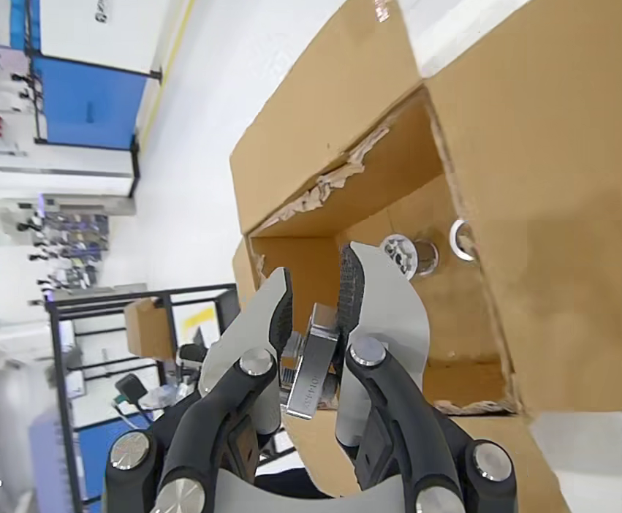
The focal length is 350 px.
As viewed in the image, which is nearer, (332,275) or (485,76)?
(485,76)

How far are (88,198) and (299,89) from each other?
17.458ft

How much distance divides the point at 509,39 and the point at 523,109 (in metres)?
0.044

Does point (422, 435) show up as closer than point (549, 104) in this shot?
Yes

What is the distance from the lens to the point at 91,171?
4348mm

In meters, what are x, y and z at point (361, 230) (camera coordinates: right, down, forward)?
(0.069, -0.038, 0.522)

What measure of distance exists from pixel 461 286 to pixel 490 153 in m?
0.220

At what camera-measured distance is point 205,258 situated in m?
2.944

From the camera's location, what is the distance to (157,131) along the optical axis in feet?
12.318

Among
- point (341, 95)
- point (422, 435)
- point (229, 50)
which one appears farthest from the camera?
point (229, 50)

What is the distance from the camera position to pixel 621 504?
27.5 centimetres

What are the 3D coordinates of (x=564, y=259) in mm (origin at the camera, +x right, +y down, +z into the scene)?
(136, 1, 179)

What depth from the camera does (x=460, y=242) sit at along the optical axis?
0.392 metres

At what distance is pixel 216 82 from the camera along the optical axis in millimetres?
2520

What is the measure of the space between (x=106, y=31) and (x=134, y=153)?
1.886 meters

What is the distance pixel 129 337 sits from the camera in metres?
1.455

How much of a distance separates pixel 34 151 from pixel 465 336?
16.765 feet

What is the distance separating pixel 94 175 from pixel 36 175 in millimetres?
596

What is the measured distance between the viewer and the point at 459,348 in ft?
1.317

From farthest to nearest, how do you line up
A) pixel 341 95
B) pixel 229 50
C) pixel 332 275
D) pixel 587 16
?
pixel 229 50 → pixel 332 275 → pixel 341 95 → pixel 587 16

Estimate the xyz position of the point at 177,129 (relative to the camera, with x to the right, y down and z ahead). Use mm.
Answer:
(-1253, -1160, 3242)

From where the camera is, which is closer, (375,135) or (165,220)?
(375,135)

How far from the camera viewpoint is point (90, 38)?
297.4 cm
